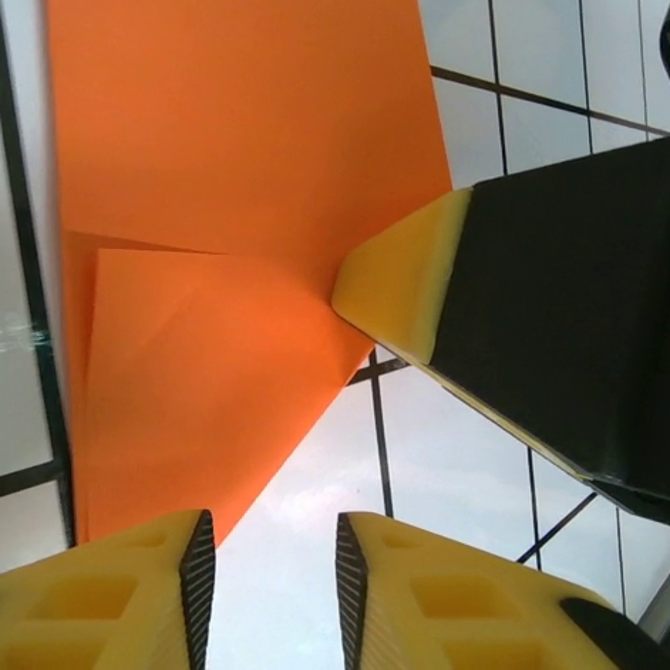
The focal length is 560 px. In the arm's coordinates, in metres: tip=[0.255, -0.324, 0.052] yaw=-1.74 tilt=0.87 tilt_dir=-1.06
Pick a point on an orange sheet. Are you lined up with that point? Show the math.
Orange sheet: at (246, 133)
Spot straight below the gripper: (146, 491)
Offset right in the image: about 0.027 m
Offset up in the image: about 0.088 m
Image right, in the arm's axes = (cos(yaw), sin(yaw)) = (cos(-1.74), sin(-1.74)) = (-0.168, -0.986)
Image up, in the arm's axes = (-sin(yaw), cos(yaw)) = (0.986, -0.168)
Move = offset right * image right + offset up * image up = 0.027 * (-0.168, -0.986) + 0.088 * (0.986, -0.168) = (0.082, -0.041) m
Goal = tip + move = (0.255, -0.324) + (0.082, -0.041) = (0.337, -0.365) m
Length of the move = sqrt(0.082^2 + (-0.041)^2) = 0.092 m
Lined up (within 0.02 m)? 0.092 >= 0.02, so no
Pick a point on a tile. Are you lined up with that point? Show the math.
Tile: at (275, 599)
Spot straight below the gripper: (146, 491)
Offset right in the image: about 0.038 m
Offset up in the image: about -0.035 m
Image right, in the arm's axes = (cos(yaw), sin(yaw)) = (cos(-1.74), sin(-1.74)) = (-0.168, -0.986)
Image up, in the arm's axes = (-sin(yaw), cos(yaw)) = (0.986, -0.168)
Move = offset right * image right + offset up * image up = 0.038 * (-0.168, -0.986) + (-0.035) * (0.986, -0.168) = (-0.041, -0.032) m
Goal = tip + move = (0.255, -0.324) + (-0.041, -0.032) = (0.214, -0.356) m
Length of the move = sqrt((-0.041)^2 + (-0.032)^2) = 0.052 m
Lined up (within 0.02 m)? 0.052 >= 0.02, so no
